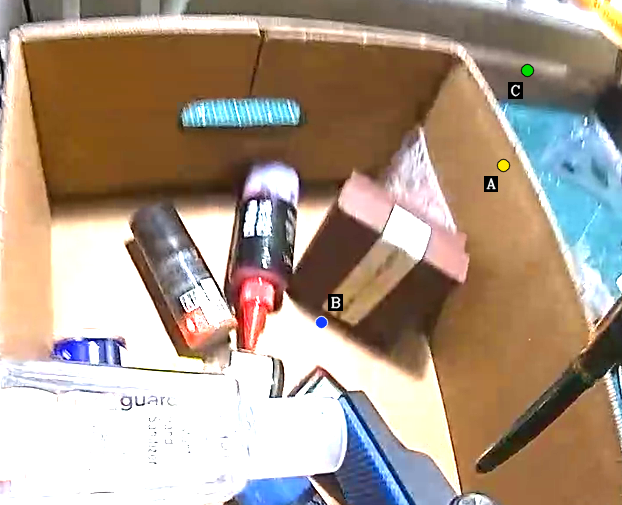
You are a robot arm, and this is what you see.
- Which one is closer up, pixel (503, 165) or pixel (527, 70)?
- Pixel (503, 165).
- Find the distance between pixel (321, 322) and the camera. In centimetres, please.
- Roughly 37.6 centimetres.
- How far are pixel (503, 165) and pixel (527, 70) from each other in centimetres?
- Roughly 39.6 centimetres.
